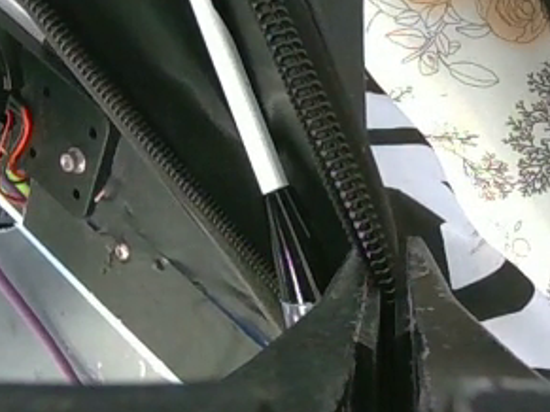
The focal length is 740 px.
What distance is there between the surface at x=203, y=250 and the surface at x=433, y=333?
29.2 cm
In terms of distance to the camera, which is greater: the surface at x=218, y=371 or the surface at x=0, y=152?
The surface at x=0, y=152
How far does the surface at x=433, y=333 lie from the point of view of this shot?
9.4 cm
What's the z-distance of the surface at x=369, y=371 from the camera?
8.3 cm
